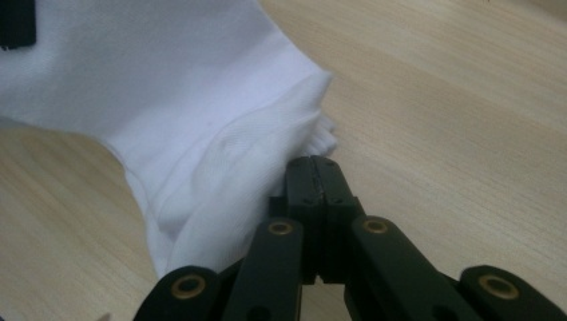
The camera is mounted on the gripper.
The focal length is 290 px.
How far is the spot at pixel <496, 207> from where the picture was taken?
Approx. 11 centimeters.
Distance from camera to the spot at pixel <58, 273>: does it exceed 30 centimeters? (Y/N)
N.
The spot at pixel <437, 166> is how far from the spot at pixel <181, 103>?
Approx. 10 centimeters.
